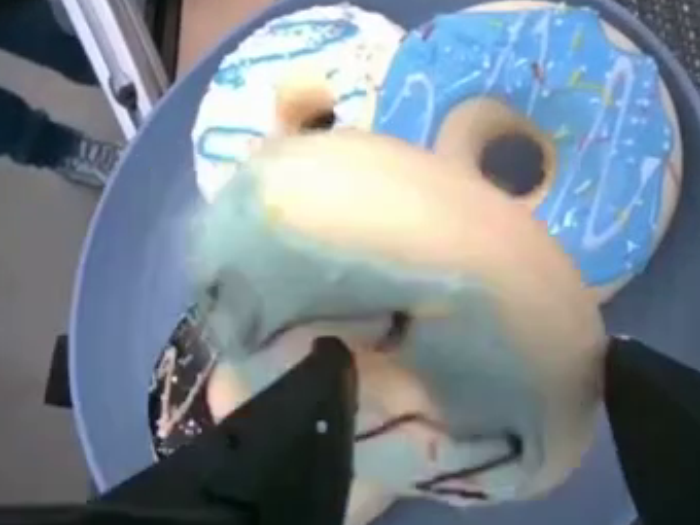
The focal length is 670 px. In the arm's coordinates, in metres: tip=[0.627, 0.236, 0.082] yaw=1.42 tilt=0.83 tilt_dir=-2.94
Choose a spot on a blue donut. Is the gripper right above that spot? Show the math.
Blue donut: at (550, 101)
Where the gripper would land: (482, 365)
Error right in the picture ~ 0.011 m
Error up in the picture ~ 0.067 m
Picture right, in the arm's axes = (cos(yaw), sin(yaw)) = (cos(1.42), sin(1.42)) = (0.150, 0.989)
Picture up, in the arm's axes = (-sin(yaw), cos(yaw)) = (-0.989, 0.150)
Move = error right * picture right + error up * picture up = 0.011 * (0.150, 0.989) + 0.067 * (-0.989, 0.150) = (-0.065, 0.021) m
New position = tip + move = (0.627, 0.236) + (-0.065, 0.021) = (0.562, 0.257) m
Distance to move = sqrt((-0.065)**2 + 0.021**2) = 0.068 m
Lined up (within 0.02 m)? 0.068 >= 0.02, so no
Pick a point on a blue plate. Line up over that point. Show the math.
Blue plate: at (694, 320)
Where the gripper would land: (482, 365)
Error right in the picture ~ 0.036 m
Error up in the picture ~ 0.020 m
Picture right, in the arm's axes = (cos(yaw), sin(yaw)) = (cos(1.42), sin(1.42)) = (0.150, 0.989)
Picture up, in the arm's axes = (-sin(yaw), cos(yaw)) = (-0.989, 0.150)
Move = error right * picture right + error up * picture up = 0.036 * (0.150, 0.989) + 0.020 * (-0.989, 0.150) = (-0.014, 0.039) m
New position = tip + move = (0.627, 0.236) + (-0.014, 0.039) = (0.613, 0.275) m
Distance to move = sqrt((-0.014)**2 + 0.039**2) = 0.041 m
Lined up before moving (within 0.02 m)? 0.041 >= 0.02, so no
